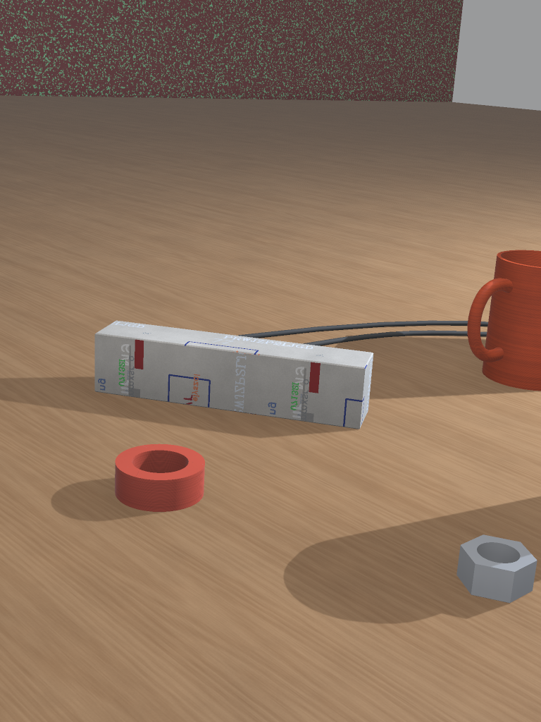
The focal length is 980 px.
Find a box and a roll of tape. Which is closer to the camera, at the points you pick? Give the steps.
Box: pixel (234, 373), depth ≈ 68.0 cm
Roll of tape: pixel (159, 486), depth ≈ 53.0 cm
Compare the depths: 53.0 < 68.0
Closer to the camera: roll of tape
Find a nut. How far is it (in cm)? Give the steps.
Position in the image: (494, 574)
Opposite edges: (458, 561), (534, 576)
Apparent size = √((534 − 458)² + (576 − 561)²) = 77 px
Real size ≈ 3.6 cm
Depth = focal length × real size ÷ apparent size = 980 × 3.6 ÷ 77 = 45.8 cm
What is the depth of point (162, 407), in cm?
68.8
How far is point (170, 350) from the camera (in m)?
0.69
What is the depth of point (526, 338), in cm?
76.2
